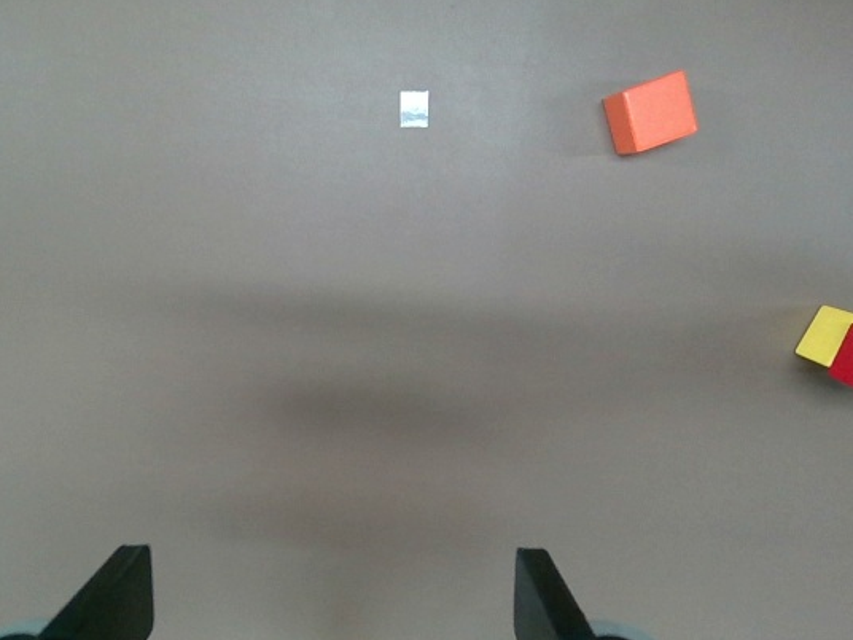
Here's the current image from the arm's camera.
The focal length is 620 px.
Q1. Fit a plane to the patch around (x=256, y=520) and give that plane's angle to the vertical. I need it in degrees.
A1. 90 degrees

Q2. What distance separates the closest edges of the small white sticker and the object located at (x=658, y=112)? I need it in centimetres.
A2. 14.3 centimeters

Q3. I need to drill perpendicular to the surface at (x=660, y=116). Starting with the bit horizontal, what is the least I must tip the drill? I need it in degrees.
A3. 89 degrees

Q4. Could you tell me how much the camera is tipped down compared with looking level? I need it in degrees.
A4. 76 degrees

